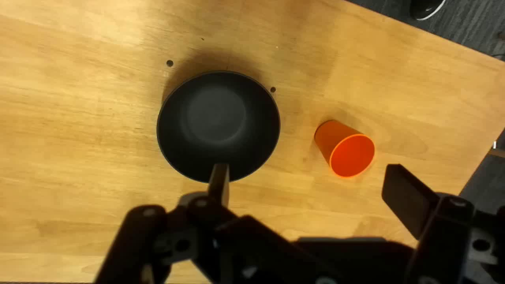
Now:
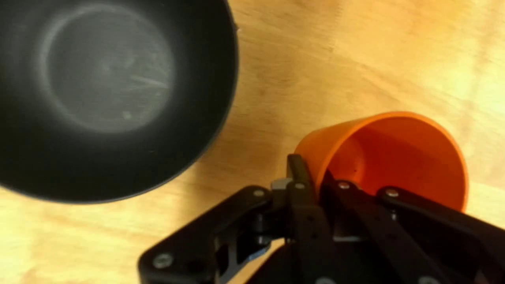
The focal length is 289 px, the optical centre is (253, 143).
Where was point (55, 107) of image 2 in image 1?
[190, 135]
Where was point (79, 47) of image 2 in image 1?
[199, 107]
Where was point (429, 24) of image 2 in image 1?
[380, 77]
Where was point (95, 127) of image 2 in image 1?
[207, 141]
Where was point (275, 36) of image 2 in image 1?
[294, 91]
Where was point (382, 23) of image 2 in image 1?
[353, 79]
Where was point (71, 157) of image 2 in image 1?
[201, 158]
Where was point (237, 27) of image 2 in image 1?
[275, 89]
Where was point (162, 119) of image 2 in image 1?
[238, 137]
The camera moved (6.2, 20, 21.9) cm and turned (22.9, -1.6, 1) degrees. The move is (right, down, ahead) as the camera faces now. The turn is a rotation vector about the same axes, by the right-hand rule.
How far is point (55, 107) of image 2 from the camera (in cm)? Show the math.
Match in image 1: (190, 135)
Lens distortion: small
Without the rotation = (190, 135) rotated by (-22.9, 1.6, -1) degrees = (195, 257)
Disparity in y = 257 - 107 = 150 px
Pixels from centre = 257 - 143 = 114 px
Depth = (focal length · move down - pixels from centre · move ahead) / disparity = (289 · 20 - 114 · 21.9) / 150 = (5780 - 2496.6) / 150 = 3283.4 / 150 = 21.9 cm
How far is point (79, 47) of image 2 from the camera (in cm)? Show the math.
Match in image 1: (199, 107)
Lens distortion: small
Without the rotation = (199, 107) rotated by (-22.9, 1.6, -1) degrees = (206, 226)
Disparity in y = 226 - 47 = 179 px
Pixels from centre = 226 - 143 = 83 px
Depth = (focal length · move down - pixels from centre · move ahead) / disparity = (289 · 20 - 83 · 21.9) / 179 = (5780 - 1817.7) / 179 = 3962.3 / 179 = 22.1 cm
